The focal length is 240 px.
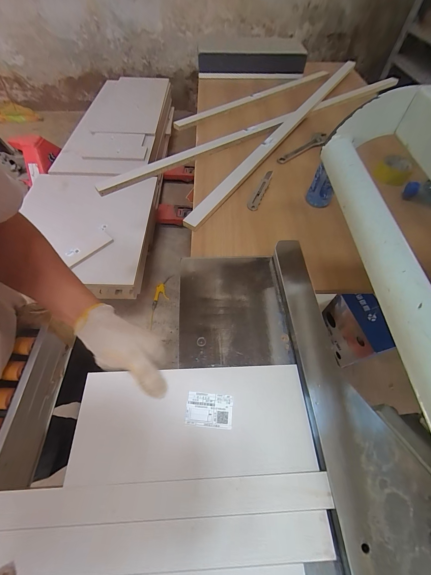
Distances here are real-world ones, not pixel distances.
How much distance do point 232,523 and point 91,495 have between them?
156 mm

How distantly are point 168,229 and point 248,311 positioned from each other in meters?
1.641

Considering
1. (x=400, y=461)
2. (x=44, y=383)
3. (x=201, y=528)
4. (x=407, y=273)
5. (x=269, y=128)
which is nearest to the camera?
(x=407, y=273)

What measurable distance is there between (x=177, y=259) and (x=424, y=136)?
5.110ft

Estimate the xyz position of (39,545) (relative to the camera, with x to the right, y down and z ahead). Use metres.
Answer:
(-0.178, 0.260, 0.245)

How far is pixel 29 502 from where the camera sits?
10.31 inches

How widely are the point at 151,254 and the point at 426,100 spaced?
164.4 centimetres

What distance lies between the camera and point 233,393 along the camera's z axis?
0.322 metres

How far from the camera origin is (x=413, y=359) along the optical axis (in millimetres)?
171

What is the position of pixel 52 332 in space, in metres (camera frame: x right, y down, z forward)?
(-0.279, 0.076, 0.413)

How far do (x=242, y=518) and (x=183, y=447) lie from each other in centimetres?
9.2

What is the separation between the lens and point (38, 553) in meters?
0.242

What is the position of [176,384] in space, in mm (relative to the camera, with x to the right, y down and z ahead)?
(-53, 130, 326)

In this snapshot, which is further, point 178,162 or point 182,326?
point 178,162

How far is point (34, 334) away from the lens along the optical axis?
39.1 cm

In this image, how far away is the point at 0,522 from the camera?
9.98 inches

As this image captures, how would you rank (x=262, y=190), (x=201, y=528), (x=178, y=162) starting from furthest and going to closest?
1. (x=178, y=162)
2. (x=262, y=190)
3. (x=201, y=528)

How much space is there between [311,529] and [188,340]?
0.836 feet

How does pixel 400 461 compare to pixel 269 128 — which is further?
pixel 269 128

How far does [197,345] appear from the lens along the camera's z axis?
0.377m

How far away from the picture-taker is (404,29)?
181.2 centimetres

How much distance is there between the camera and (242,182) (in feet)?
2.301

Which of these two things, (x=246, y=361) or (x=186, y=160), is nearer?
(x=246, y=361)
